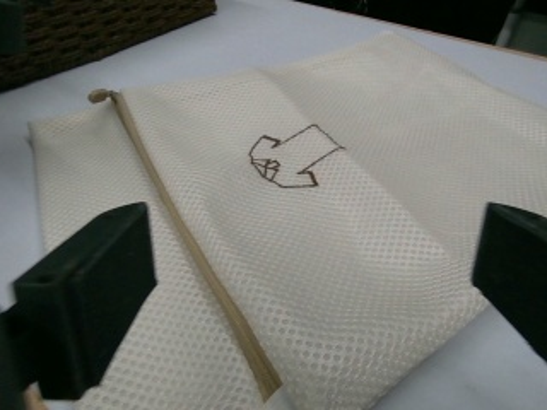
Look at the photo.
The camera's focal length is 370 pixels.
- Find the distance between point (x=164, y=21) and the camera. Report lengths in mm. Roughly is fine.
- approx. 431 mm
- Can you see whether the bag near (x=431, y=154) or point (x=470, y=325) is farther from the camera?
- the bag near (x=431, y=154)
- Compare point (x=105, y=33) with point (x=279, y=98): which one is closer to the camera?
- point (x=279, y=98)
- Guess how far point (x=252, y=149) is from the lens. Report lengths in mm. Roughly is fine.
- approx. 258 mm
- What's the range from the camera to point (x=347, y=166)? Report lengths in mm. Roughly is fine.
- approx. 238 mm
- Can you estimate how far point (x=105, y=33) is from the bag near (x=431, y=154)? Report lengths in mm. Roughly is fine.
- approx. 340 mm
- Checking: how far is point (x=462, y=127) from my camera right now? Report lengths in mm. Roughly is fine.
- approx. 283 mm
